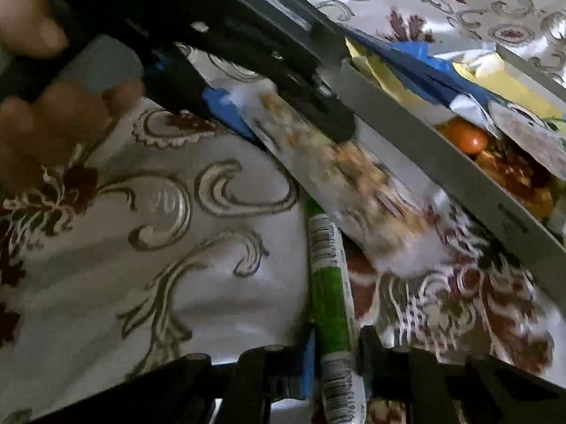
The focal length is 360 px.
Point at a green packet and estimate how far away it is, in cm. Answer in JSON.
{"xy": [344, 395], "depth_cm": 11.7}
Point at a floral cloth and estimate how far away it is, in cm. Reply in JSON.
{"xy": [154, 252], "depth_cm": 15.8}
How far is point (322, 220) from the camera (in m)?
0.184
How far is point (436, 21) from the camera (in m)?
0.394
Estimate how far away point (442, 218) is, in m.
0.221
